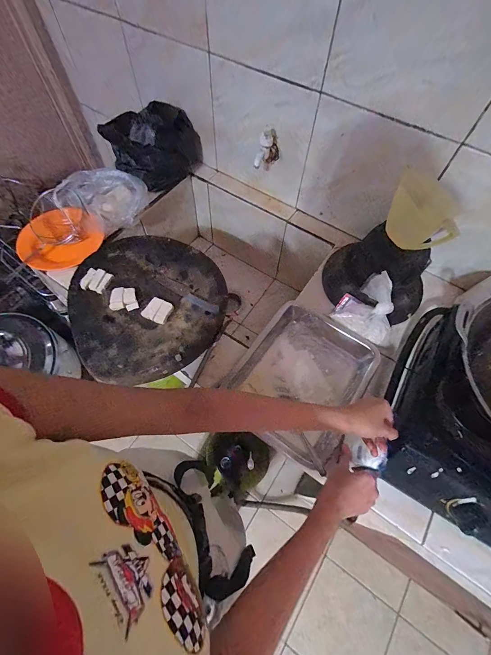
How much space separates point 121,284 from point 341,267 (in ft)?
1.718

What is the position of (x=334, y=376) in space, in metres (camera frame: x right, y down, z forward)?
(0.201, 0.112, 0.657)

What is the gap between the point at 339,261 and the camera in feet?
2.339

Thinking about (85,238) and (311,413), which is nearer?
(311,413)

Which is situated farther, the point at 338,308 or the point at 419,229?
the point at 338,308

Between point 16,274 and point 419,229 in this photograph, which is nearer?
point 419,229

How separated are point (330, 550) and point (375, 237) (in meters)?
1.173

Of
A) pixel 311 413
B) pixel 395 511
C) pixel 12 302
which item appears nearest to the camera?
pixel 311 413

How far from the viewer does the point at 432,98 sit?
525 millimetres

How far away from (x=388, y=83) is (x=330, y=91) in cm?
10.9

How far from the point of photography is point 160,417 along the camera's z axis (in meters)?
0.345

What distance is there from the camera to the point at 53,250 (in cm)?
76.3

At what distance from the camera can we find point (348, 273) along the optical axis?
27.34 inches

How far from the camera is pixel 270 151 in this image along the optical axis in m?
0.747

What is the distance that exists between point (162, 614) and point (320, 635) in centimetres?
126.6

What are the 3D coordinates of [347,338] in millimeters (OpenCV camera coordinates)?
(230, 25, 657)

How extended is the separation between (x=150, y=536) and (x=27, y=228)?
33.04 inches

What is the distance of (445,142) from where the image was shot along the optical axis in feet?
1.793

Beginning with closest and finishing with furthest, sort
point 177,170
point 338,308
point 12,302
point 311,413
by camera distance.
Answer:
point 311,413
point 338,308
point 177,170
point 12,302

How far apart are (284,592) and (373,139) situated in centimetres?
81.7

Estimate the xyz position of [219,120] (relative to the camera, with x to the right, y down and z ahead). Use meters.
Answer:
(-0.074, -0.581, 0.816)

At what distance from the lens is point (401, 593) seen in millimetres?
1045

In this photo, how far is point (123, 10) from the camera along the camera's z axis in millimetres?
859
